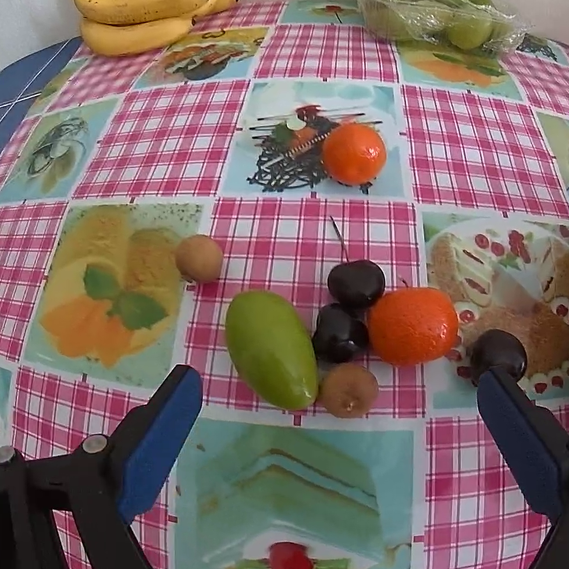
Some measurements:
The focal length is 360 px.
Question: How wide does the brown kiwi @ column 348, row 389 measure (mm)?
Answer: 26 millimetres

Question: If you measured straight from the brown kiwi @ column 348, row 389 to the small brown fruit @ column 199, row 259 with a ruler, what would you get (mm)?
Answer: 97 millimetres

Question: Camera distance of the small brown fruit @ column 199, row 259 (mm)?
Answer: 171 millimetres

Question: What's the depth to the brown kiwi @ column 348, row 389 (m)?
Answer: 0.14 metres

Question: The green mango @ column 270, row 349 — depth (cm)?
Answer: 14 centimetres

